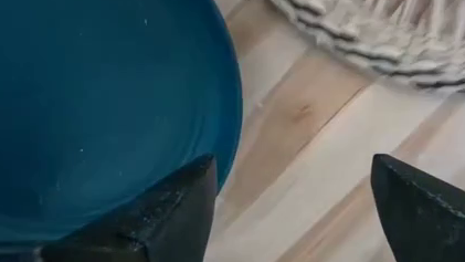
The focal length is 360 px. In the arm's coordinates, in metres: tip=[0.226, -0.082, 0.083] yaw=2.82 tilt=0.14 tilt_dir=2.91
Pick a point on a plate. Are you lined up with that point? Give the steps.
Plate: at (50, 70)
Going straight down, the gripper lands at: (257, 85)
Offset right in the picture ≈ -0.105 m
Offset up in the picture ≈ 0.012 m
Picture right, in the arm's axes = (cos(yaw), sin(yaw)) = (cos(2.82), sin(2.82)) = (-0.949, 0.316)
Picture up, in the arm's axes = (-sin(yaw), cos(yaw)) = (-0.316, -0.949)
Move = offset right · picture right + offset up · picture up = -0.105 · (-0.949, 0.316) + 0.012 · (-0.316, -0.949) = (0.096, -0.045) m
New position = tip + move = (0.226, -0.082) + (0.096, -0.045) = (0.322, -0.127) m
Distance to move = √(0.096² + (-0.045)²) = 0.106 m
Lined up (within 0.02 m)? 0.106 ≥ 0.02, so no
